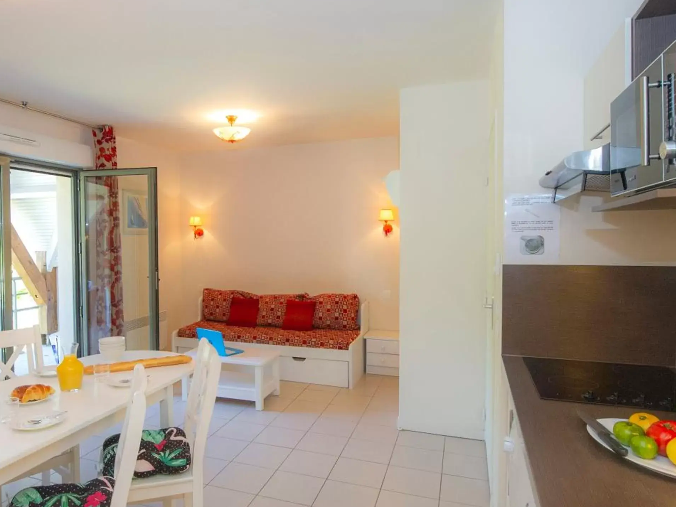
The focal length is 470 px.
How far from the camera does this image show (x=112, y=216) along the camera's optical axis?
4.38m

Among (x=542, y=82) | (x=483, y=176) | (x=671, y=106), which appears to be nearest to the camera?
(x=671, y=106)

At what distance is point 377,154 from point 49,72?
3.17m

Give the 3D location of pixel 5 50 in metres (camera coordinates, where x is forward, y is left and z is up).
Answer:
(2.59, 1.87, 1.14)

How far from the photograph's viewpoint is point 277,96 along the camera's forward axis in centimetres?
356

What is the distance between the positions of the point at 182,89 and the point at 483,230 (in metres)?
2.32

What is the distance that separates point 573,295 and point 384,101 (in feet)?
7.66

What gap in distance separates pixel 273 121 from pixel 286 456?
286 cm

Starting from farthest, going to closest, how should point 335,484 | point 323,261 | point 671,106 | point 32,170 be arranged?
point 323,261 > point 32,170 > point 335,484 > point 671,106

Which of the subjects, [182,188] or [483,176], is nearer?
[483,176]

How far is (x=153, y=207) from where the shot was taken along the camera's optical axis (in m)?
4.06

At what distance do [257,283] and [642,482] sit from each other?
4.92 meters

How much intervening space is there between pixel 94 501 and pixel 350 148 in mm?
4368

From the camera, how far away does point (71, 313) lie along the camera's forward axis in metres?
4.52

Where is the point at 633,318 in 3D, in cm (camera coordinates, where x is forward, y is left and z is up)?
(193, -118, -26)

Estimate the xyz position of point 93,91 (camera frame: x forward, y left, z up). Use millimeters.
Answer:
(3368, 1780, 1167)

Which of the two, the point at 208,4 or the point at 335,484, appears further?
the point at 335,484

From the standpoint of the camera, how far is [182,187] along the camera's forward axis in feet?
19.2

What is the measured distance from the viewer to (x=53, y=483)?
2.62 meters

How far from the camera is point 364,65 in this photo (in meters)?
2.99

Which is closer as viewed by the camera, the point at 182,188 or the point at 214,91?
the point at 214,91

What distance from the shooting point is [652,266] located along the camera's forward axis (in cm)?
192

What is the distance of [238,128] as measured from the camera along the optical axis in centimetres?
383
